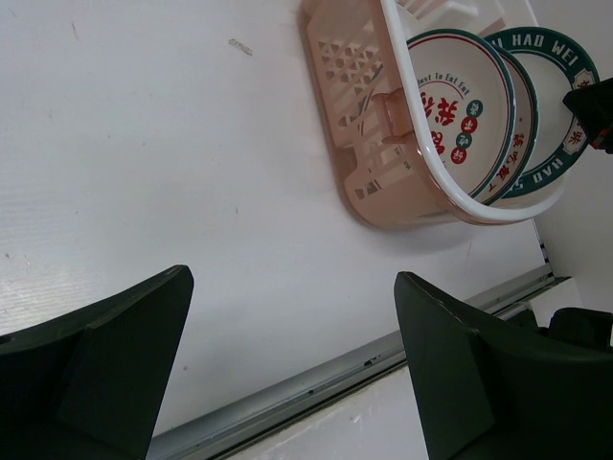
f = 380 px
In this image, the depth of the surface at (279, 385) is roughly 0.38 metres.
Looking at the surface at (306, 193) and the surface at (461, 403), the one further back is the surface at (306, 193).
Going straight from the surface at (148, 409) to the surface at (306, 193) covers 0.36 metres.
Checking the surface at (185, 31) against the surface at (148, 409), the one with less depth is the surface at (148, 409).
